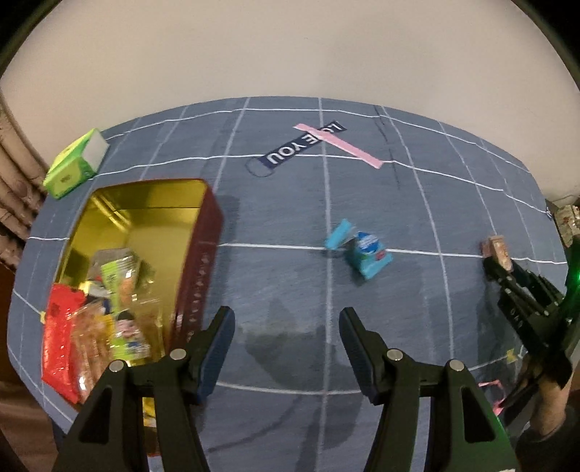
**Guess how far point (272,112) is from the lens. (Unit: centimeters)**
Estimated at 30.4cm.

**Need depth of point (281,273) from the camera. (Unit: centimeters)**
19.3cm from the camera.

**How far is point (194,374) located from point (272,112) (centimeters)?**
It comes to 35.5cm.

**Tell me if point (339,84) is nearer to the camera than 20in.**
Yes.

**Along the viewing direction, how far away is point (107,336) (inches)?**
I'd estimate 4.8in.

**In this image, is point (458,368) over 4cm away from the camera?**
Yes.

